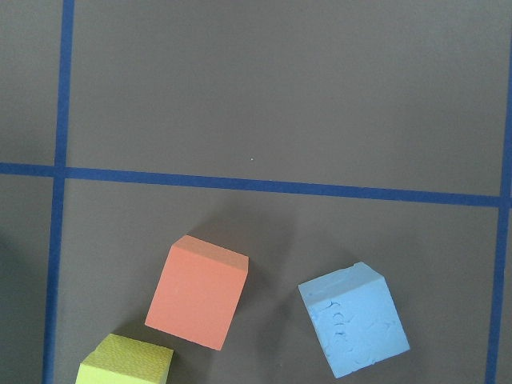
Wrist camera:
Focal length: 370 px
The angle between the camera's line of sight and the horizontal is 88°.
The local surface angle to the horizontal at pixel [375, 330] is 2°.
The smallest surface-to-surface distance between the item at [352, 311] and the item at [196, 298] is 5.0 cm.
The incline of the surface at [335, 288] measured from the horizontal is 89°.
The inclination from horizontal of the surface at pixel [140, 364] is 89°.
